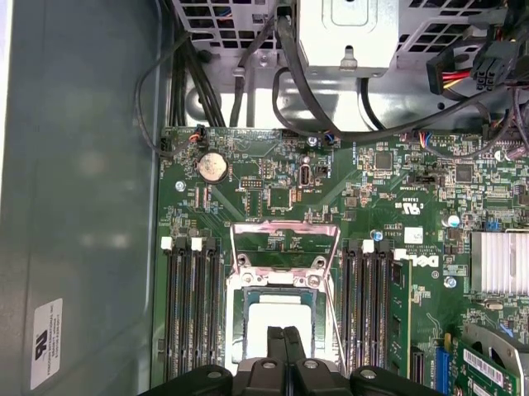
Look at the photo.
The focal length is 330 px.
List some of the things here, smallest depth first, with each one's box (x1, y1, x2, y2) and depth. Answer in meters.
black cable: [278, 17, 505, 143], 0.166 m
black cable: [272, 68, 323, 138], 0.198 m
green expansion card: [151, 128, 529, 396], 0.219 m
silver heatsink: [471, 233, 529, 295], 0.221 m
blue connector slot: [436, 347, 450, 395], 0.221 m
black cable: [512, 89, 529, 153], 0.224 m
black cable: [424, 88, 518, 160], 0.224 m
black RAM slot: [341, 243, 360, 372], 0.224 m
black cable: [230, 12, 274, 127], 0.226 m
black cable: [134, 32, 190, 157], 0.228 m
black RAM slot: [376, 251, 393, 368], 0.228 m
black RAM slot: [369, 254, 381, 366], 0.229 m
black RAM slot: [353, 252, 365, 370], 0.229 m
black RAM slot: [361, 254, 374, 365], 0.229 m
black RAM slot: [164, 250, 179, 380], 0.231 m
black RAM slot: [176, 250, 193, 375], 0.232 m
black RAM slot: [205, 238, 221, 365], 0.232 m
black RAM slot: [191, 252, 207, 369], 0.233 m
black cable: [360, 78, 386, 130], 0.243 m

